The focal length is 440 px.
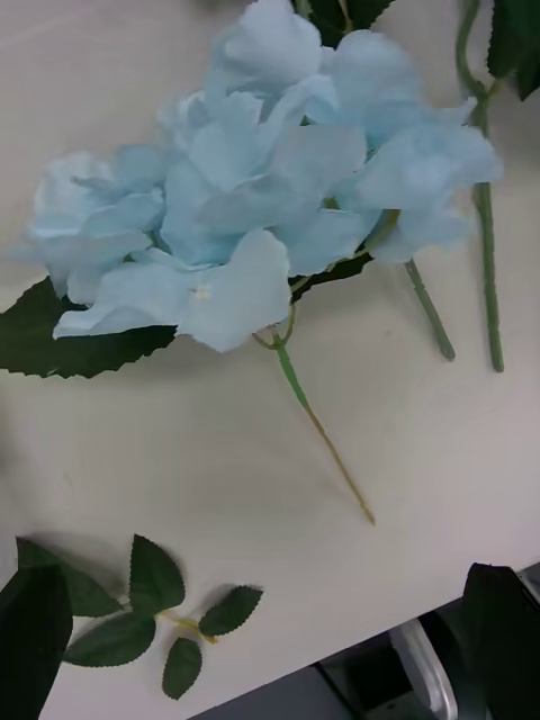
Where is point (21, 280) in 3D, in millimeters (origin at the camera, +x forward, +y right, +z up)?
(201, -113, 37)

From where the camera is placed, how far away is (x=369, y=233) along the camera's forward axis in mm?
146

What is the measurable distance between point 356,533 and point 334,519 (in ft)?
0.078

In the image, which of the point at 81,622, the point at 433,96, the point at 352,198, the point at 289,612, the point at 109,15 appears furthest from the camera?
the point at 289,612

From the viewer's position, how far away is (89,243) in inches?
5.26

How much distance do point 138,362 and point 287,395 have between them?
86mm

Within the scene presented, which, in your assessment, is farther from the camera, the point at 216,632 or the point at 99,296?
the point at 216,632

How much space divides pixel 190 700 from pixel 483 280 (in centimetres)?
35.1

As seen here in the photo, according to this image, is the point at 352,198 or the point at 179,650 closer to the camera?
the point at 352,198

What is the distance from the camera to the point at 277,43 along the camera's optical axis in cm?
12.9

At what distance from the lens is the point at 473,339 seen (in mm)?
284

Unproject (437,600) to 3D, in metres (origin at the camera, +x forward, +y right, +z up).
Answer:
(0.354, 0.137, -0.195)

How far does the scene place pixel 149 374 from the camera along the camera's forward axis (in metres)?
0.232

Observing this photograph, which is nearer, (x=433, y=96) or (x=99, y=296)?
(x=99, y=296)

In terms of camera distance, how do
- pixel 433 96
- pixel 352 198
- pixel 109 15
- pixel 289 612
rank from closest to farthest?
pixel 352 198, pixel 109 15, pixel 433 96, pixel 289 612

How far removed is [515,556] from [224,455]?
0.278m

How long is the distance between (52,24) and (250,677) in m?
0.405

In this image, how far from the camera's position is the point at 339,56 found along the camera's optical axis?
0.451 ft

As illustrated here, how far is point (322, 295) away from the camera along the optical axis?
0.806ft

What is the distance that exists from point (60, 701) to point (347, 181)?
0.348 meters

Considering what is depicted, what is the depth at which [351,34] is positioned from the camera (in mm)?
139

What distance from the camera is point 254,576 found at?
293mm

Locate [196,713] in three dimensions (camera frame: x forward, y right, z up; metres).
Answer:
(0.317, -0.052, -0.258)
